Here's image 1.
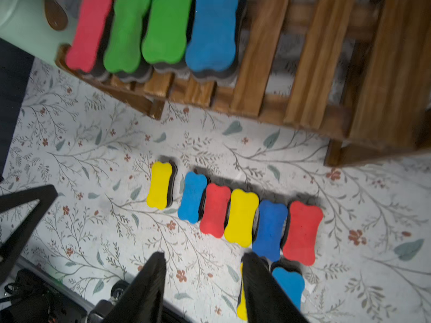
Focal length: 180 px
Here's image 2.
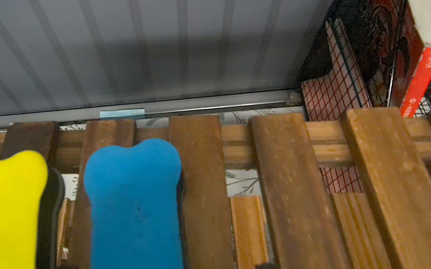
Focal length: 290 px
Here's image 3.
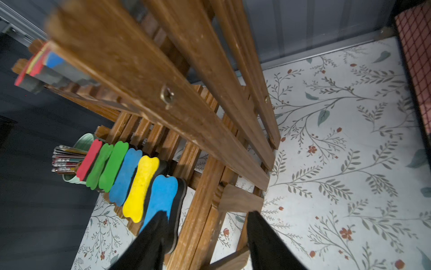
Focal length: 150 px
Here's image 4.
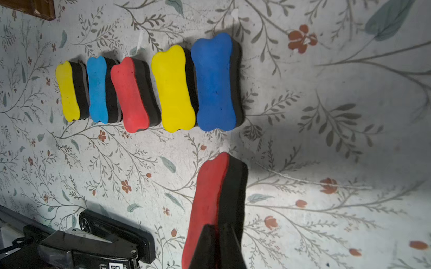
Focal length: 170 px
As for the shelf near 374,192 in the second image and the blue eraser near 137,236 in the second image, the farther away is the shelf.
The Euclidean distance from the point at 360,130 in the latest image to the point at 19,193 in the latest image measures 63.7 centimeters.
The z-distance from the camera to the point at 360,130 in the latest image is 12.2 centimeters.
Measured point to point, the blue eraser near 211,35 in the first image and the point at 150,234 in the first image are 29.5 centimeters apart.
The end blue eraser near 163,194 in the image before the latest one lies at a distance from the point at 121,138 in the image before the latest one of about 16.1 centimeters.
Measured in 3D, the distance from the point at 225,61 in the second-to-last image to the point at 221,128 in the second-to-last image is 4.4 centimeters.
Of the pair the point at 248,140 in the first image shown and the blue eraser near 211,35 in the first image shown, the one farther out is the point at 248,140 in the first image shown.
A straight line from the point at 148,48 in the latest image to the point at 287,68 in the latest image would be 14.7 centimeters long.
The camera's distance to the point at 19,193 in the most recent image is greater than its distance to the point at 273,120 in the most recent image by 26.4 centimeters.
